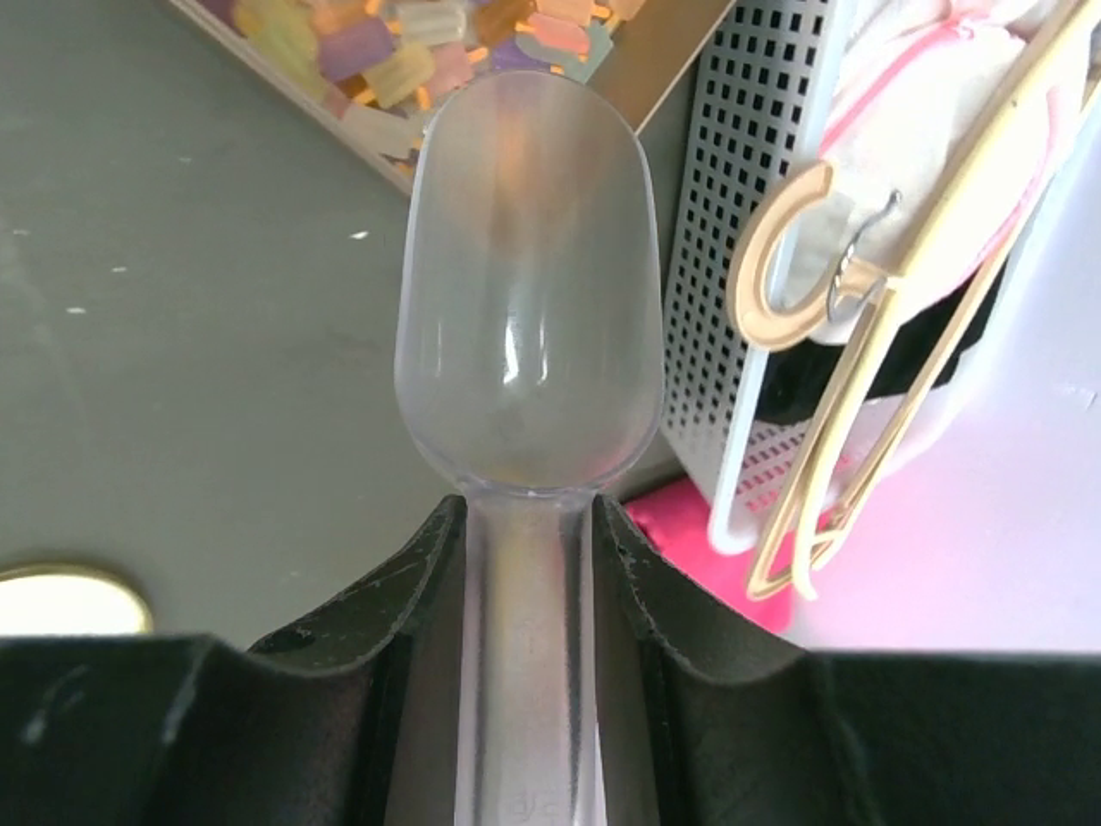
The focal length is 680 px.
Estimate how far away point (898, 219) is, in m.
0.310
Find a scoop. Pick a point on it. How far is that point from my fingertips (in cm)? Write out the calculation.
Where the fingertips would meet: at (533, 510), depth ≈ 14.9 cm
Scoop: at (528, 360), depth ≈ 13.0 cm
Forward = object depth - fingertip depth = 13.0 - 14.9 = -1.9 cm
Right of the fingertips ≈ 0.0 cm
Down from the fingertips ≈ -3.1 cm
Distance = sqrt(forward^2 + right^2 + down^2) = sqrt((-1.9)^2 + 0.0^2 + (-3.1)^2) = 3.6 cm
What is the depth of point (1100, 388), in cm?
42.3
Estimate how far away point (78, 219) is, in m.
0.224
